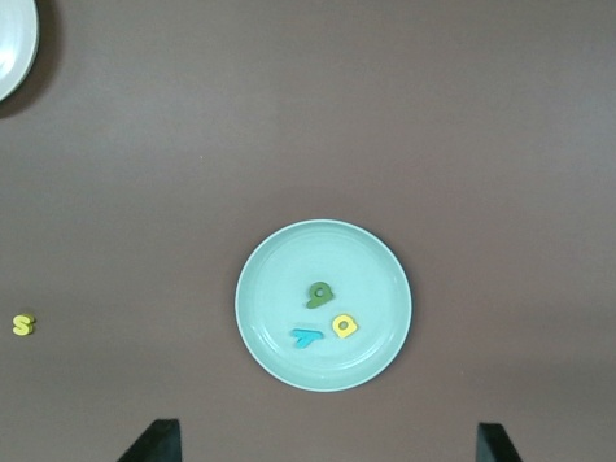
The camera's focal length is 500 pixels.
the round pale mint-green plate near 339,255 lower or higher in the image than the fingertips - higher
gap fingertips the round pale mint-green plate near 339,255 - 415 mm
